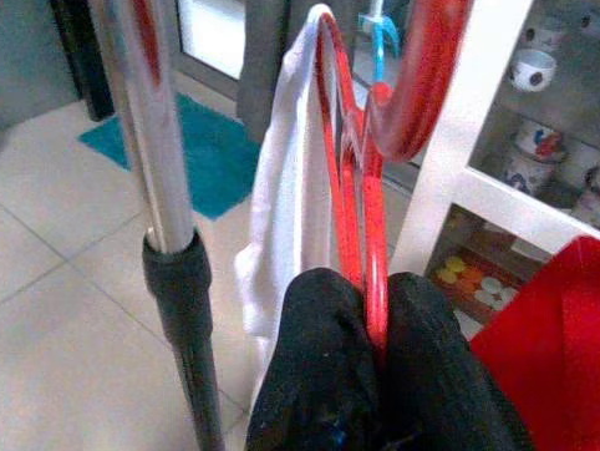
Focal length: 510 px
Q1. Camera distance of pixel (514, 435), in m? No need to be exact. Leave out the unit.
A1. 0.06

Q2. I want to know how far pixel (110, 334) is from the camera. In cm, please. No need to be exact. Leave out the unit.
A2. 97

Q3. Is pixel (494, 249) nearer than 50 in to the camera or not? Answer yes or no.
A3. yes

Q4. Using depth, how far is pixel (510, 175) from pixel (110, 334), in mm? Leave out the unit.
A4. 773

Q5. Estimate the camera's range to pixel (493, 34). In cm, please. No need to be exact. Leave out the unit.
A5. 56

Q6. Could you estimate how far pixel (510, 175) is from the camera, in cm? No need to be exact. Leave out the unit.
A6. 77

